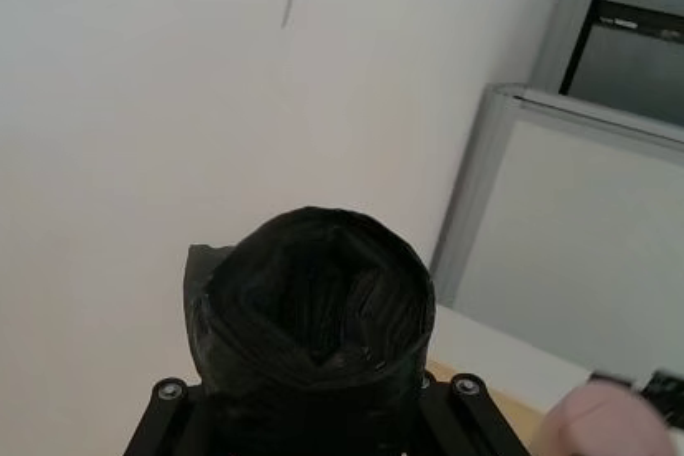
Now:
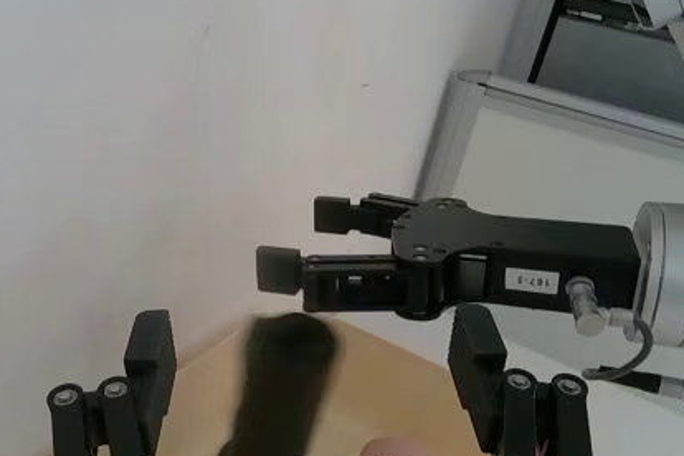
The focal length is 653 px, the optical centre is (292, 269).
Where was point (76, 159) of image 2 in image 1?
[152, 205]
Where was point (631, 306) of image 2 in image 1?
moved
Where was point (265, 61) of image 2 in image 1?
[319, 97]
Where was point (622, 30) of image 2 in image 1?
[656, 38]
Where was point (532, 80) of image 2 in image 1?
[564, 92]
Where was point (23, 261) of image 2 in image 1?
[103, 302]
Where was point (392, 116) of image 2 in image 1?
[431, 134]
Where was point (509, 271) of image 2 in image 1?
moved
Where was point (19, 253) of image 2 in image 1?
[100, 295]
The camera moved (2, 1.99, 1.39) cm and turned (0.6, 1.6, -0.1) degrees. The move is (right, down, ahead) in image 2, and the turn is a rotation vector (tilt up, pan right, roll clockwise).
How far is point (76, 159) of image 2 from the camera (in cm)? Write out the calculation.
Same point in image 1: (152, 205)
Lens distortion: small
Corrected for the turn = (152, 205) rotated by (-0.6, -1.6, 0.1) degrees = (133, 211)
Disparity in x = 133 − 76 = 57 px
Pixels from centre = 133 − 292 = -159 px
Depth = (focal length × move right − pixels from centre × move ahead) / disparity = (653 × 2 − (-159) × 1.39) / 57 = (1306 − (-221.01)) / 57 = 1527.01 / 57 = 26.8 cm
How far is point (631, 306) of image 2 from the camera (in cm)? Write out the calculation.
Same point in image 1: it moved, so can't triangulate
Depth ≈ 23.8 cm
